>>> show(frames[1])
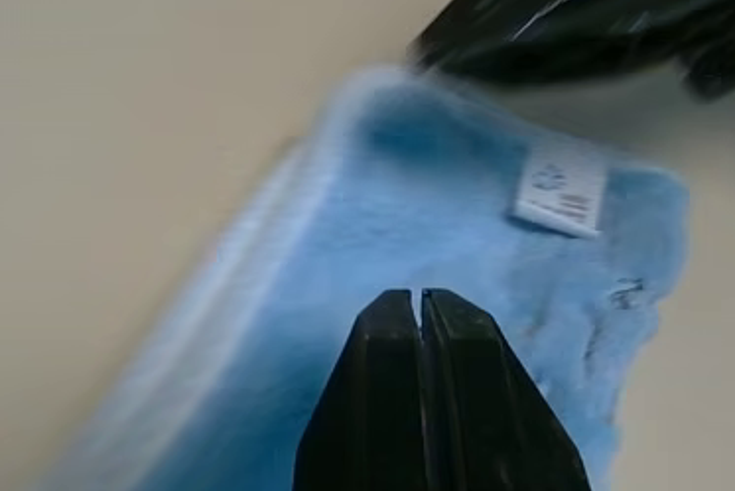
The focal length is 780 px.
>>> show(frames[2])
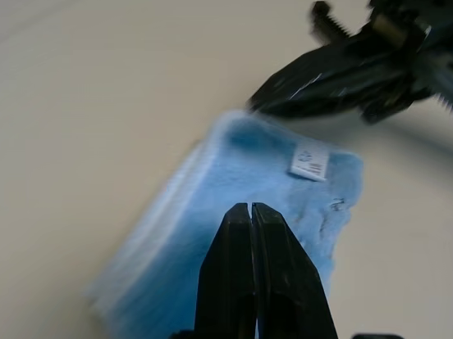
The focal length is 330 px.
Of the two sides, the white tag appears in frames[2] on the right.
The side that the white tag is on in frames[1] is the right.
